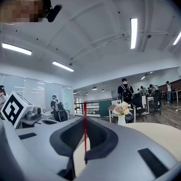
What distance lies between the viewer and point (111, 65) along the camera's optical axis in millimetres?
2935

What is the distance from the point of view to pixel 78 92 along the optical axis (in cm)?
490.9

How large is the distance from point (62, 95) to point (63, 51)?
2655 millimetres

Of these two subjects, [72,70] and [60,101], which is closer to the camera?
[72,70]

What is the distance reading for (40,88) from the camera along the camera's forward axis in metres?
2.169

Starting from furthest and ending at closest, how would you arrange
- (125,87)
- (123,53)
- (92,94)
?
(92,94), (123,53), (125,87)

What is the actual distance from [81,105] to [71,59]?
325.3 cm

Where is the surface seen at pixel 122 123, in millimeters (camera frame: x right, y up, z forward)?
(321, -318, 451)

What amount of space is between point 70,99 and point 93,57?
10.585 feet

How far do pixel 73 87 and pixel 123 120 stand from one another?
160.40 inches

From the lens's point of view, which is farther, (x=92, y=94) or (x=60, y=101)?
(x=92, y=94)

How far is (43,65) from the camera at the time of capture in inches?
91.82

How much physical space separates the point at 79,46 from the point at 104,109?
338.3 cm

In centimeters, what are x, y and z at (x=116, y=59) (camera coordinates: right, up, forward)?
(154.8, 182.1, 281.3)

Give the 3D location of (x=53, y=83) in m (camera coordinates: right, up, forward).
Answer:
(-2.194, 0.433, 2.799)

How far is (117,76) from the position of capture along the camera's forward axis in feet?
9.078

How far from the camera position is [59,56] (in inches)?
89.47

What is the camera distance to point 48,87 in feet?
8.373

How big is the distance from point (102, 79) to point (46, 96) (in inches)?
127.44

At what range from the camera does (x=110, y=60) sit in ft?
9.740

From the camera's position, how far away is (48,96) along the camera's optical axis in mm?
2439

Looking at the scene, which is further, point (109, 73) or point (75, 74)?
point (75, 74)

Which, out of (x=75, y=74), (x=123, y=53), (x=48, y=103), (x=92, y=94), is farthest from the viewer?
(x=92, y=94)
